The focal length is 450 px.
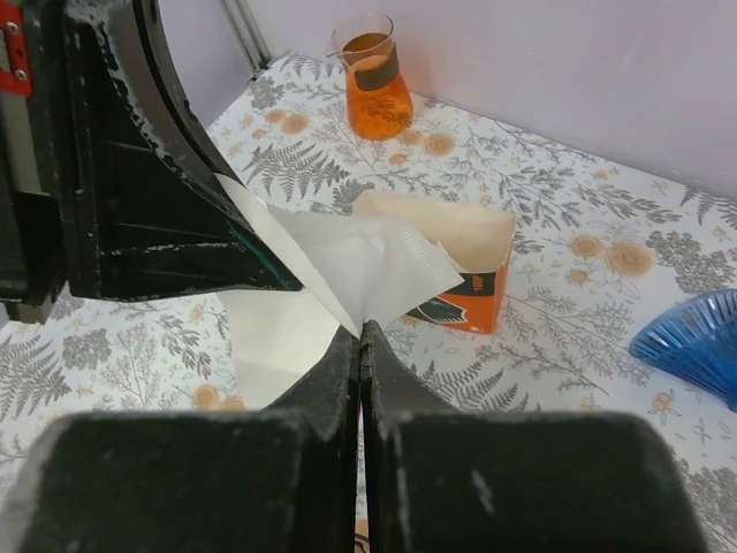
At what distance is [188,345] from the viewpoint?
513mm

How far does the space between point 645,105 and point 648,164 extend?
76 millimetres

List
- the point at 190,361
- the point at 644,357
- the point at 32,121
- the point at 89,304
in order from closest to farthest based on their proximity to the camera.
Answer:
the point at 32,121 → the point at 644,357 → the point at 190,361 → the point at 89,304

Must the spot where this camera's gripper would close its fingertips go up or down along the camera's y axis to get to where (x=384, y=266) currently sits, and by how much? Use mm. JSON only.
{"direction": "up", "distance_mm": 22}

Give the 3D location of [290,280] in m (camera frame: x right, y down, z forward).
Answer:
(-0.032, 0.001, 0.190)

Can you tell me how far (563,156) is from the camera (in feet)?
1.738

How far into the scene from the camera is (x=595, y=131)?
50.7cm

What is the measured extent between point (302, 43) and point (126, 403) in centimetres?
57.2

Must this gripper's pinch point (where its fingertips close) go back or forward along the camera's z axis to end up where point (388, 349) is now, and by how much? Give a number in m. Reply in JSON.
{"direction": "back", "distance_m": 0.033}

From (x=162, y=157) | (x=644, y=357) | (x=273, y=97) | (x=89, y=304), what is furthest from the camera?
(x=273, y=97)

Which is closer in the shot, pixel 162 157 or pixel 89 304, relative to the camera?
pixel 162 157

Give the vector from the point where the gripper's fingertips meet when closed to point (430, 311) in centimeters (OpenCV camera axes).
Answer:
(6.3, 1.5, 28.6)

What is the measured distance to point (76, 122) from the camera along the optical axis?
121 mm

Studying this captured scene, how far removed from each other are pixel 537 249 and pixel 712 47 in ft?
0.727

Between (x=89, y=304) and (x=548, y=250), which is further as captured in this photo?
(x=89, y=304)

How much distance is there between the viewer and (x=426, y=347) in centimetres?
45.5

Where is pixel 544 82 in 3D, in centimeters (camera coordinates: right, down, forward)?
(19.8, -21.8, 49.9)

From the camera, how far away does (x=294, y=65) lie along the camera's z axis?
2.357 feet

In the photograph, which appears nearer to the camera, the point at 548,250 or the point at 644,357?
the point at 644,357

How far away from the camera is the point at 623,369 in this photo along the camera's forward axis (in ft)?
1.337

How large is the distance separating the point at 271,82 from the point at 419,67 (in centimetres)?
25.2

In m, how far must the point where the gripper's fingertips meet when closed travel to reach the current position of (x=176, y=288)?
0.078

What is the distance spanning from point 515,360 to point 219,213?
348mm

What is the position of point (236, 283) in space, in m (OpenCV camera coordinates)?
(-0.054, 0.002, 0.187)

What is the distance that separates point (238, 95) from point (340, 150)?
0.281 meters

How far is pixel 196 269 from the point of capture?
177 mm

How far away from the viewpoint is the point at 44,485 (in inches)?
1.21
